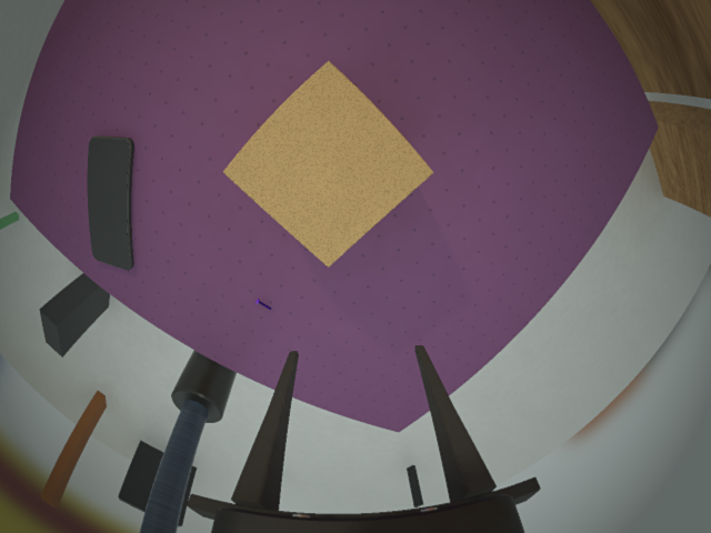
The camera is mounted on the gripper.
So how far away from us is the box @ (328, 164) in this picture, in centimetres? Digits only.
15.1
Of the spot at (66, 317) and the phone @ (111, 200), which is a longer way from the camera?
spot at (66, 317)
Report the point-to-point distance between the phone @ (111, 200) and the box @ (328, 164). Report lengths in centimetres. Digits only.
25.5
